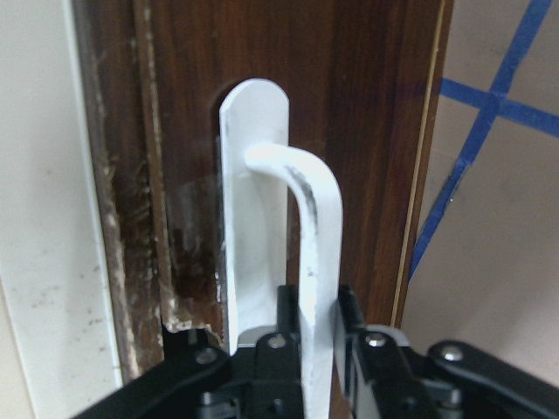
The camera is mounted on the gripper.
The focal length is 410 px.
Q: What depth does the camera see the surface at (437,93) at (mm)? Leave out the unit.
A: 243
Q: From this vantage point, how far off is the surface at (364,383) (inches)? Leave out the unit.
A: 3.7
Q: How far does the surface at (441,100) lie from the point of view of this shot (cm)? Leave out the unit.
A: 24.7
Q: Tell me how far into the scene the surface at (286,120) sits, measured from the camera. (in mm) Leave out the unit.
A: 145
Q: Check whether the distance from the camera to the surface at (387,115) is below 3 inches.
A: Nope.
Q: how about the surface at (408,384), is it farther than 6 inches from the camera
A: Nope.
